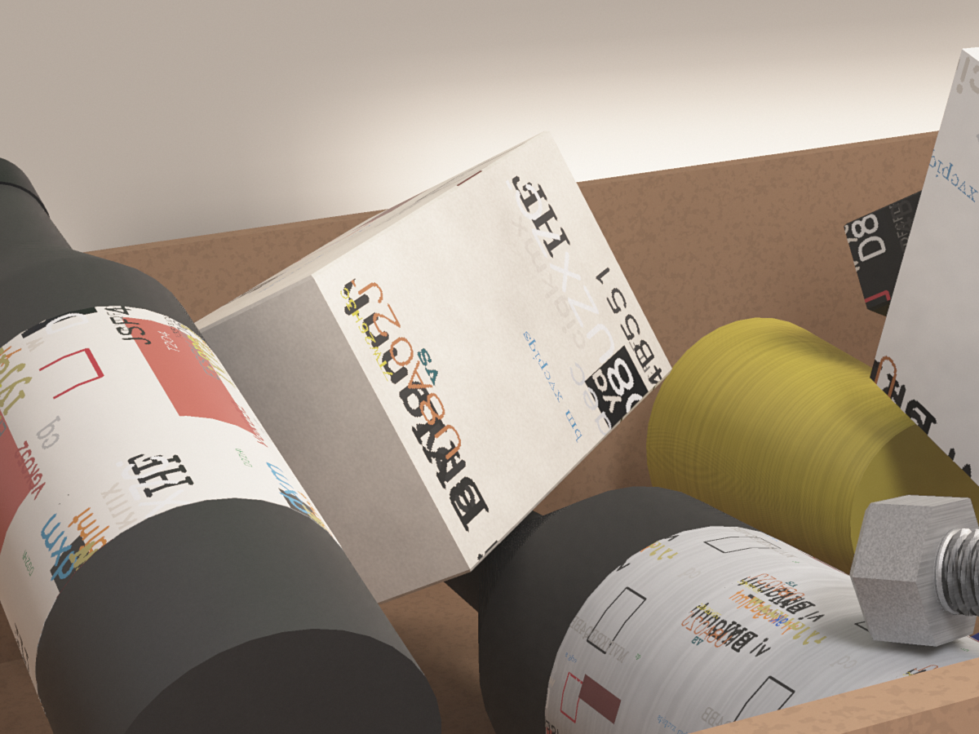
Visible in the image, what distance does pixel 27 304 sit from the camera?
1.354 ft

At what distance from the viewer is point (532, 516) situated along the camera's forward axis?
529mm

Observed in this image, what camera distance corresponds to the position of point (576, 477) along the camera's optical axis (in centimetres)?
66.8

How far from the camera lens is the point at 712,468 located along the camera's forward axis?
601 mm

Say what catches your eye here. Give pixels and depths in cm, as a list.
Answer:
- box (444,364): 46.8 cm

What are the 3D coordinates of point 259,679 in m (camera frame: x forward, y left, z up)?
(0.322, 0.036, -0.050)

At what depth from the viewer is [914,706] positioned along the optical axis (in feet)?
0.81

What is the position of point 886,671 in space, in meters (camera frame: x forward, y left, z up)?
(0.361, -0.071, -0.054)

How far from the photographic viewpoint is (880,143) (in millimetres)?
693

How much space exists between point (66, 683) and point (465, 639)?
0.871ft

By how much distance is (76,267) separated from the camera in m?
0.42

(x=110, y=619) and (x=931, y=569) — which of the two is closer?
(x=110, y=619)

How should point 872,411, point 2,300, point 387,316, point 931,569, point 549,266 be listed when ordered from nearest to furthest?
point 931,569, point 2,300, point 387,316, point 549,266, point 872,411

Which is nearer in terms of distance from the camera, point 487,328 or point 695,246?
point 487,328

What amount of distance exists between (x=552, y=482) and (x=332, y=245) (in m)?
0.09

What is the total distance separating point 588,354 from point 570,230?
0.04 meters

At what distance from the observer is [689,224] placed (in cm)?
66.7

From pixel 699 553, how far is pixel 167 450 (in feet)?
0.40
